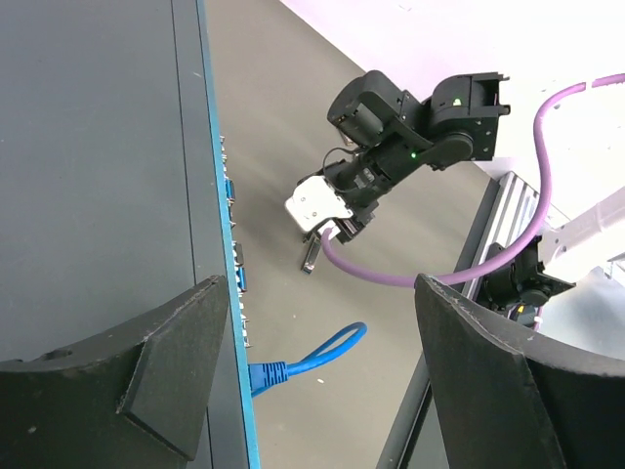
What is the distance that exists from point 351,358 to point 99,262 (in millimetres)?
419

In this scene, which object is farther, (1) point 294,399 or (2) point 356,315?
(2) point 356,315

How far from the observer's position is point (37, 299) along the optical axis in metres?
0.151

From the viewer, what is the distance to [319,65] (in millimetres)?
727

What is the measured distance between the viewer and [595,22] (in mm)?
587

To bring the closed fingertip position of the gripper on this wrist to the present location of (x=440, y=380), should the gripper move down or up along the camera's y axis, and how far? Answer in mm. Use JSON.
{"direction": "down", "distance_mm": 25}

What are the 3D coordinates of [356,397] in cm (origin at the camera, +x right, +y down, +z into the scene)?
(5.3, 21.7, 51.0)

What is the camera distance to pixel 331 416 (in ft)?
1.595

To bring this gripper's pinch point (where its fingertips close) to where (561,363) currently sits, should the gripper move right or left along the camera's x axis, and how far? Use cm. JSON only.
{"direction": "right", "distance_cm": 4.2}

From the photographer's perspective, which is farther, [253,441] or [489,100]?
[489,100]

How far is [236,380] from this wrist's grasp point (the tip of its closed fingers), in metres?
0.067

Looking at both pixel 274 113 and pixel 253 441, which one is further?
pixel 274 113

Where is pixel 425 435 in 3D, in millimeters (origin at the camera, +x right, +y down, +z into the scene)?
(149, 277, 523)

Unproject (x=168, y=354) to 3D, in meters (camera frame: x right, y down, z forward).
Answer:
(-0.037, 0.029, 0.094)

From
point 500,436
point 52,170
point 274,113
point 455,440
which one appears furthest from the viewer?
point 274,113

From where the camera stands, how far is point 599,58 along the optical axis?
61.4cm

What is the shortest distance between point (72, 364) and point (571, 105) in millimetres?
396

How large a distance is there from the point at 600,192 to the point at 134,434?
951 mm

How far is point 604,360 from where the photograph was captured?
2.78 inches

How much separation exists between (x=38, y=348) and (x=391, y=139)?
1.155 ft

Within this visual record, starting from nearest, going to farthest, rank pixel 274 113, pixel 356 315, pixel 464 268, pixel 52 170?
pixel 52 170 < pixel 356 315 < pixel 274 113 < pixel 464 268

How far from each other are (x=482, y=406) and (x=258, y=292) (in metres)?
0.440

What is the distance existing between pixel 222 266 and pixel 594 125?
0.346m

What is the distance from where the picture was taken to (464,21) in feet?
2.207

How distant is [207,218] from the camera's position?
197 mm

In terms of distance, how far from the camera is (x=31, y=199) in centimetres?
16.3

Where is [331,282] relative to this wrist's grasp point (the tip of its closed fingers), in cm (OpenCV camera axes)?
(2.0, 5.1, 40.9)
